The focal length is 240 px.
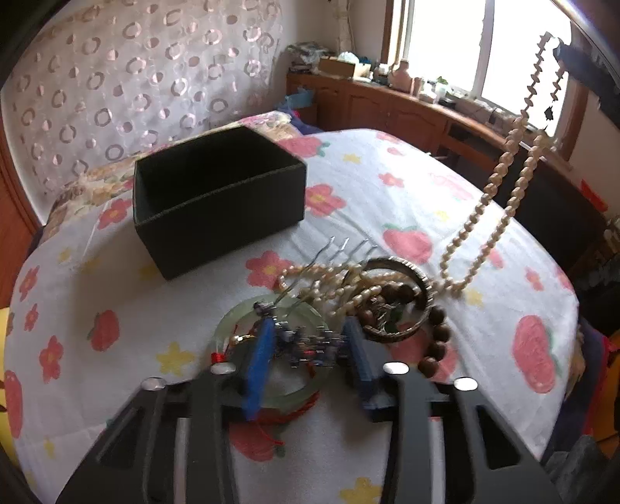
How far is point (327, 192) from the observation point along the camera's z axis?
0.796ft

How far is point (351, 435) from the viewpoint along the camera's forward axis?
10.4 centimetres

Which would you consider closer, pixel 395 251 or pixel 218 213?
pixel 218 213

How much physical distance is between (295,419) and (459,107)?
1753 mm

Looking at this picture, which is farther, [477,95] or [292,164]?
[477,95]

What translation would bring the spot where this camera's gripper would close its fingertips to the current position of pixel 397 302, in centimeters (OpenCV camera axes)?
(5.9, -0.9, 2.0)

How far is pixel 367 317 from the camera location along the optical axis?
0.139 m

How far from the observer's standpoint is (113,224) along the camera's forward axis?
20.1 centimetres

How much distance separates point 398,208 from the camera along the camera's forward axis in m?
0.234

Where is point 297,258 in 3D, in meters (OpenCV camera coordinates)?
(-0.009, -0.004, 0.182)

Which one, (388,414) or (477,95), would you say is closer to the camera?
(388,414)

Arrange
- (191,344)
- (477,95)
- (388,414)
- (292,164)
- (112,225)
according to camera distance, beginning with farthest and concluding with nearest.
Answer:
1. (477,95)
2. (112,225)
3. (292,164)
4. (191,344)
5. (388,414)

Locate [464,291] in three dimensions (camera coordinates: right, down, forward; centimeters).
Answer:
(13.0, 2.4, 16.9)

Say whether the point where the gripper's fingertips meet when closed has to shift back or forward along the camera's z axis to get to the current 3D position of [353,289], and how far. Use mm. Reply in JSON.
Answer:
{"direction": "forward", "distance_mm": 21}

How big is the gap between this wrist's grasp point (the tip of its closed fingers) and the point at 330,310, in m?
0.022

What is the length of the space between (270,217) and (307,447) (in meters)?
0.158

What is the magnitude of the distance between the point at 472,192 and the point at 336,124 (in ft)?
5.229

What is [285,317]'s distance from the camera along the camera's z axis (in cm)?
14.3

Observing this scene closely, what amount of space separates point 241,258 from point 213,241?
2.8cm

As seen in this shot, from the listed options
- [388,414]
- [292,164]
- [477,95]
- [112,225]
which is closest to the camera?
[388,414]

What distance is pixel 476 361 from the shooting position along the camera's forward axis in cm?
13.0

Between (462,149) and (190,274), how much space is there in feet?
4.368

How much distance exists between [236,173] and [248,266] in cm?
12.7

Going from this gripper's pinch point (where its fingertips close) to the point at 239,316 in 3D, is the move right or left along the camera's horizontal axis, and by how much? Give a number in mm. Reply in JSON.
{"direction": "left", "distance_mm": 44}

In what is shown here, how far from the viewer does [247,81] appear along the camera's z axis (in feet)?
4.966

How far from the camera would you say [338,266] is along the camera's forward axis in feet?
0.583

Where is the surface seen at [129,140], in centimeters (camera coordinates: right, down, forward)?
(-140.1, -95.6, 127.2)
